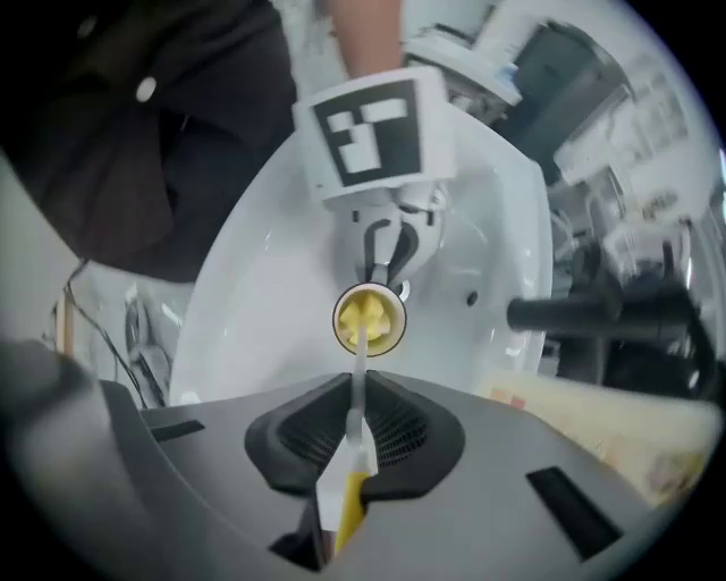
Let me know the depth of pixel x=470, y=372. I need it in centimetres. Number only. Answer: 16.5
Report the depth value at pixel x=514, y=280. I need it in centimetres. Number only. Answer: 18.1
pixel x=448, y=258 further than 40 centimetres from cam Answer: No.
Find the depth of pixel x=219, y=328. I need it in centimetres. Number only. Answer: 14.5
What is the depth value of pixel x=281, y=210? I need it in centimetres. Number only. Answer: 17.3
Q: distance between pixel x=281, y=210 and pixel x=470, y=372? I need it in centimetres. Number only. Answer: 28.3
